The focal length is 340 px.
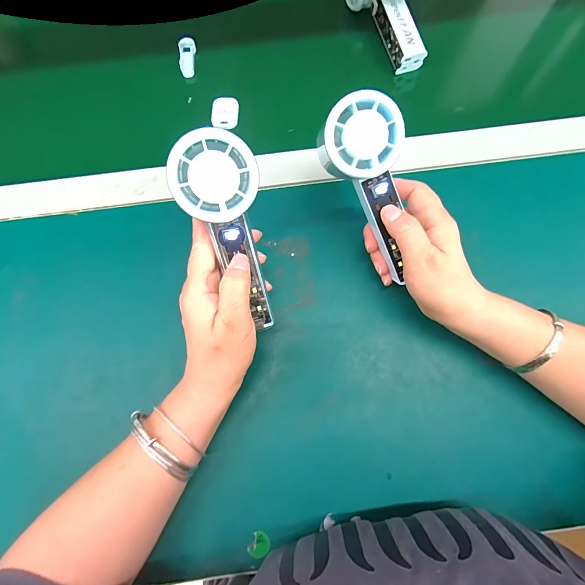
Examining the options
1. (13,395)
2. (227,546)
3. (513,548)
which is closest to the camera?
(513,548)

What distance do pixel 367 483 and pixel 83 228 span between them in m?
0.377

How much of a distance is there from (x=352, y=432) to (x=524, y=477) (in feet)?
0.499

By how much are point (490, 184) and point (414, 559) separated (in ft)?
1.180

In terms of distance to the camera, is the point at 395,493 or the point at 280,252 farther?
the point at 280,252

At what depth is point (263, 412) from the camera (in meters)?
0.313

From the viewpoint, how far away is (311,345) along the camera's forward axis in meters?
0.327

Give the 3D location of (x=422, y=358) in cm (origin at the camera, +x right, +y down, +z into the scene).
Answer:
(12.2, 6.2, 32.2)

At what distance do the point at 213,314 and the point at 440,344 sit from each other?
215 millimetres

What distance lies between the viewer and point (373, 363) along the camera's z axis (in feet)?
1.059

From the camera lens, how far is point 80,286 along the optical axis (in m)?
0.350

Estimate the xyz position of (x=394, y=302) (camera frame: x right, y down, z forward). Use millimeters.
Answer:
(100, 10, 333)

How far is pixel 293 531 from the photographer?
0.292 m

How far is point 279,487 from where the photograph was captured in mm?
300

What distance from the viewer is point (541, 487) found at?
0.969ft

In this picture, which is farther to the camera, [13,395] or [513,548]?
[13,395]

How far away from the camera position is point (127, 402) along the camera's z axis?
1.053 feet

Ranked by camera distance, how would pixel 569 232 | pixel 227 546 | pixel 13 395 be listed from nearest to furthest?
1. pixel 227 546
2. pixel 13 395
3. pixel 569 232

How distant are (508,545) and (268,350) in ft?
0.717

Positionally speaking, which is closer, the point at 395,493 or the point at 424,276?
the point at 424,276

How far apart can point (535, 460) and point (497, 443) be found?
0.033 m

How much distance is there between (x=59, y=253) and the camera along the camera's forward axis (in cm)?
35.5

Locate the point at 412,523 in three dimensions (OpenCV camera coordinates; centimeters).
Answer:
(8.5, 16.4, 24.1)
